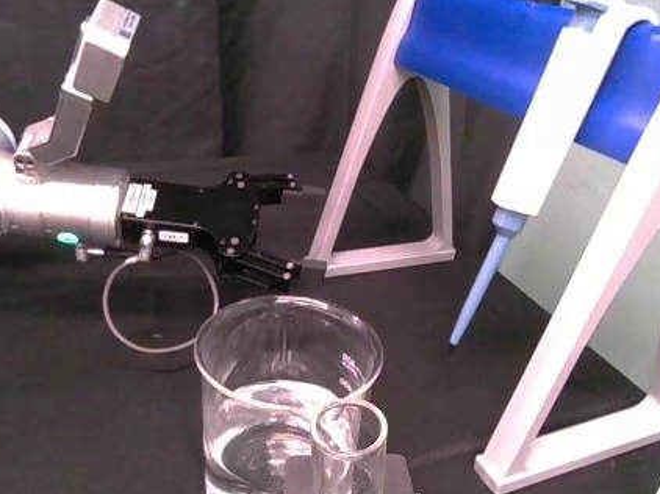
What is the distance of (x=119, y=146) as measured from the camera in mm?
846

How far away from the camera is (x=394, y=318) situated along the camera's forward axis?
568mm

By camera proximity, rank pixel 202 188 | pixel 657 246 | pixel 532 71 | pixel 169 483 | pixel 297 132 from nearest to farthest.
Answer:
pixel 169 483 < pixel 532 71 < pixel 202 188 < pixel 657 246 < pixel 297 132

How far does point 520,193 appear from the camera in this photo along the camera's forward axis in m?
0.364

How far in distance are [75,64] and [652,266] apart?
76.4cm

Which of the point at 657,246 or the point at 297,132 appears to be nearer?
the point at 657,246

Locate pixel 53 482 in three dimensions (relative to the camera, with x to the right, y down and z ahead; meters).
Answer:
(-0.169, 0.144, 0.361)

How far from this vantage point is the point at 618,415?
1.463 feet

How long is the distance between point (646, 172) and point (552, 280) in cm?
72.6

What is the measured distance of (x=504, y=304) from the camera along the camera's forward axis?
60.2 cm

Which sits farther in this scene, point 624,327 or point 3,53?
point 624,327

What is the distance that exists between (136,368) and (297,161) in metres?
0.503

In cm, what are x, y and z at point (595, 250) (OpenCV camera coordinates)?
(14.2, 0.2, 33.8)

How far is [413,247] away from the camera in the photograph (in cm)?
66.7

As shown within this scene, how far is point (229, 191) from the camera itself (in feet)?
1.522

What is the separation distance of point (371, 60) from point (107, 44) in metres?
0.619

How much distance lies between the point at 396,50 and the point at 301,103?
389mm

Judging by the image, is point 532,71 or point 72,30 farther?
point 72,30

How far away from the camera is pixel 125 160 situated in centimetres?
85.9

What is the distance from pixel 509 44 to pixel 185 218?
0.250 meters

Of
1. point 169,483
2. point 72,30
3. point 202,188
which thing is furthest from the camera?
point 72,30

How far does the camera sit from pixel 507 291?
0.625 metres

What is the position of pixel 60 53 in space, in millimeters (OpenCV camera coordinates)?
(-340, -244, 768)
